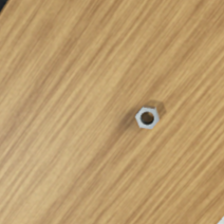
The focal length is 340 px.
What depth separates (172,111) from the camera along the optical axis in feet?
0.867

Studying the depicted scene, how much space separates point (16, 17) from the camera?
0.873 feet

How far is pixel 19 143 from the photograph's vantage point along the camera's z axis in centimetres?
29.3

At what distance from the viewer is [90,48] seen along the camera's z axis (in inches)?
10.34

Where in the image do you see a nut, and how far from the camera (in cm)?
(143, 122), 26.6 cm

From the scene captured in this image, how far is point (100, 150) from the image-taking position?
0.929 feet

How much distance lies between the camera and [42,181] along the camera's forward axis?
11.78 inches

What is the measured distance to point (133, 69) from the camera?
0.856 ft
